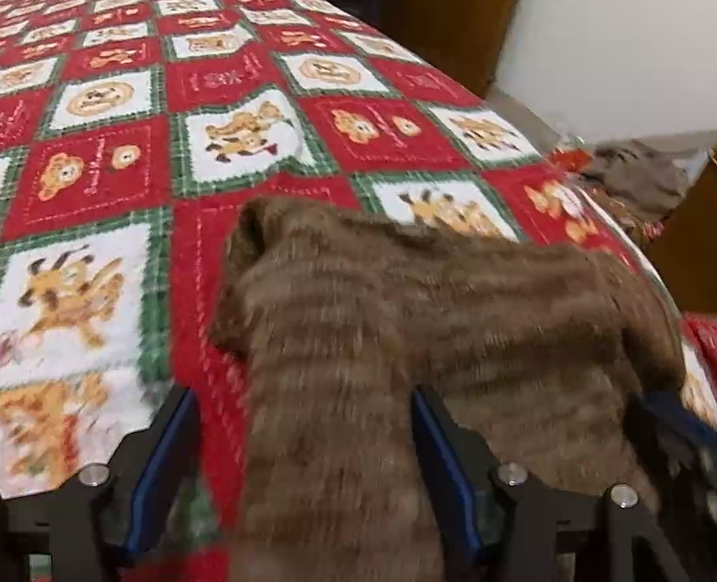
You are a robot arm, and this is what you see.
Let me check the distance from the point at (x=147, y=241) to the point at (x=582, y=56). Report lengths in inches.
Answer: 81.4 inches
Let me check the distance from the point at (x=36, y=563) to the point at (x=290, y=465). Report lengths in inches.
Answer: 3.5 inches
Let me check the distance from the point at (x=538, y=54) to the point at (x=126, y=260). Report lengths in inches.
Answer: 87.9 inches
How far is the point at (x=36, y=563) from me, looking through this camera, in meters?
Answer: 0.072 meters
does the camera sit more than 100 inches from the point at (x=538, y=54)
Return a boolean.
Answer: false
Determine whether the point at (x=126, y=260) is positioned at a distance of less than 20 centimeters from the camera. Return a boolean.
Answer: true
